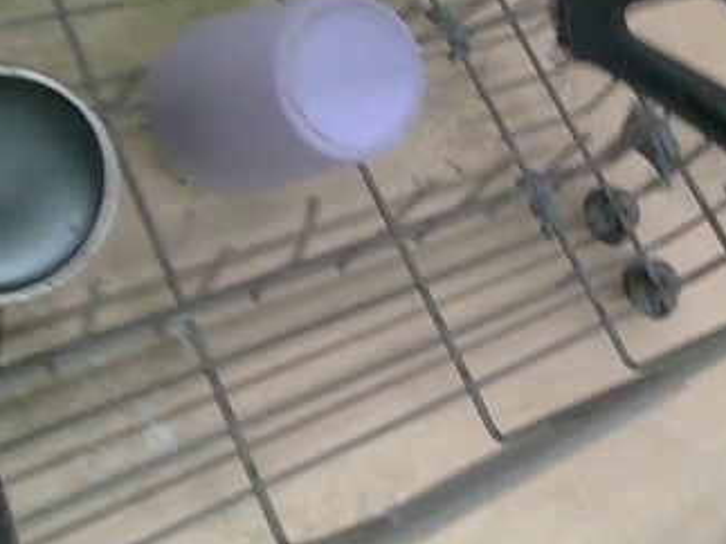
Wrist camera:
Q: To drag the rack at column 246, row 363 toward the middle of the image, which side of it do you hold, left or right?
A: right
Q: Pushing the rack at column 246, row 363 from its right side in the image, would it travel toward the edge or the middle of the photo?
A: the edge
